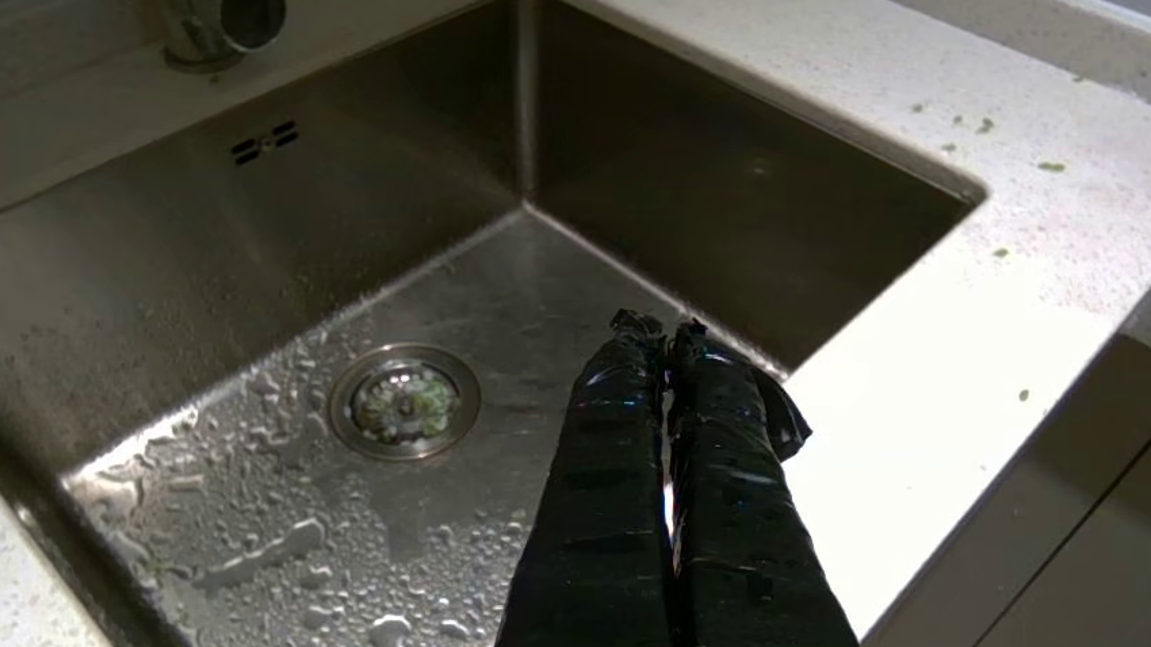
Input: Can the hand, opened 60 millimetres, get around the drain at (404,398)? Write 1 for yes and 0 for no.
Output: 0
